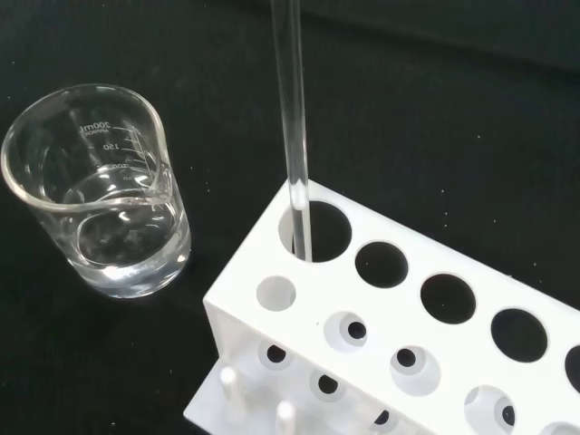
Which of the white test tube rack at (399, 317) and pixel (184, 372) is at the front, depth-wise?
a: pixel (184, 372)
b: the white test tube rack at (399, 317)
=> b: the white test tube rack at (399, 317)
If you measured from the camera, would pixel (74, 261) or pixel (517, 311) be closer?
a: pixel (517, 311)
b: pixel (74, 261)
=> a: pixel (517, 311)
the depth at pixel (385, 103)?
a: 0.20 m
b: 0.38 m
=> b: 0.38 m
